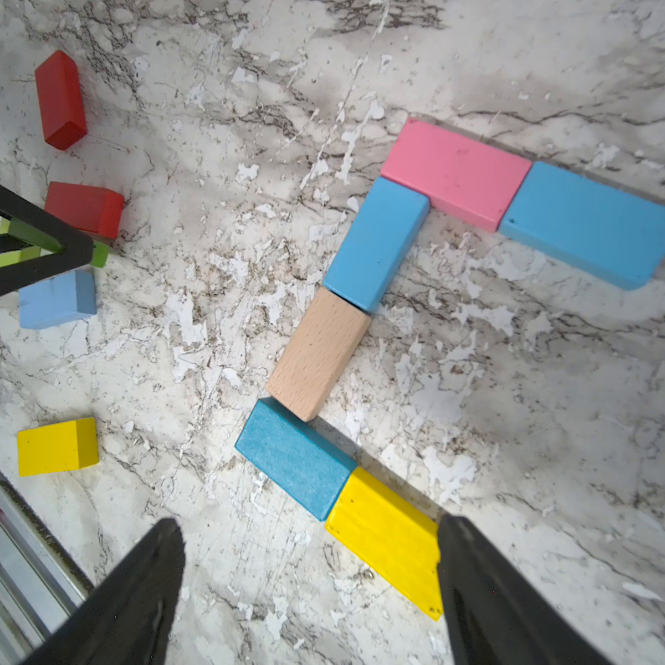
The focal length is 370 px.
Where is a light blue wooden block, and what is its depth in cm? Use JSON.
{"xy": [585, 223], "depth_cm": 15.2}
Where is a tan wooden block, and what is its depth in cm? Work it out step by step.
Location: (334, 324)
Edge pixels: (286, 407), (347, 301)
Span in pixels = √((347 − 286)² + (407 − 301)²) = 122 px
Real span ≈ 5.9 cm
Depth = focal length × real span ÷ span in pixels = 370 × 5.9 ÷ 122 = 17.9 cm
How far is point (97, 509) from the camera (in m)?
0.254
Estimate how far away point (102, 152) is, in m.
0.276
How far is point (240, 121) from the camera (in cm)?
23.4
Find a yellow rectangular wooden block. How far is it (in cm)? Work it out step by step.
Location: (374, 522)
Edge pixels: (374, 570), (422, 514)
Span in pixels = √((422 − 374)² + (570 − 514)²) = 74 px
Real span ≈ 3.3 cm
Depth = focal length × real span ÷ span in pixels = 370 × 3.3 ÷ 74 = 16.5 cm
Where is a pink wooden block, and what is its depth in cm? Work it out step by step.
Location: (467, 176)
Edge pixels: (394, 144), (512, 198)
Span in pixels = √((512 − 394)² + (198 − 144)²) = 130 px
Real span ≈ 5.9 cm
Depth = focal length × real span ÷ span in pixels = 370 × 5.9 ÷ 130 = 16.8 cm
